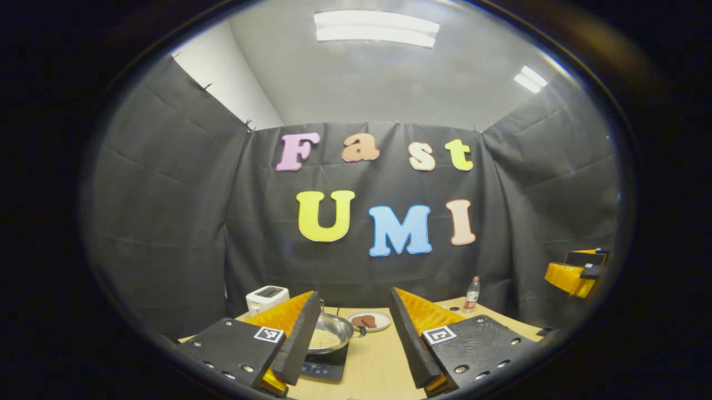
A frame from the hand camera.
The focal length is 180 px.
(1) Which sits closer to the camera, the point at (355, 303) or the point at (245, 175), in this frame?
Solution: the point at (355, 303)
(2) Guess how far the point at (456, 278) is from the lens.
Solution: 35.0 inches
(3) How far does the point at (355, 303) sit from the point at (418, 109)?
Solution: 102.4 inches
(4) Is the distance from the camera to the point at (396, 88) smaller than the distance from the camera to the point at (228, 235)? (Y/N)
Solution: N
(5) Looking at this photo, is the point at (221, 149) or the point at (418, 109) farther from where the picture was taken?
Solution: the point at (418, 109)
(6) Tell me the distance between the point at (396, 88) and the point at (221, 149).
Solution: 81.7 inches
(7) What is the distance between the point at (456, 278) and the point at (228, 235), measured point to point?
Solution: 58.8 inches
